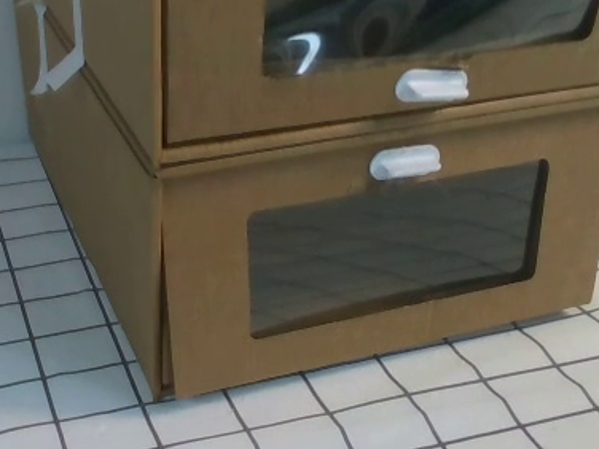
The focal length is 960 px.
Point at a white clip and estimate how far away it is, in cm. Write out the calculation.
Pixel: (424, 85)
Edges: (397, 85), (467, 85)
Size in the image = 467 - 397 = 70 px
True size ≈ 3.6 cm
Depth = focal length * true size / size in the image = 960 * 3.6 / 70 = 49.4 cm
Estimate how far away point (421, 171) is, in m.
0.493
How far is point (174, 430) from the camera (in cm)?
50.9
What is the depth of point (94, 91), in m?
0.528
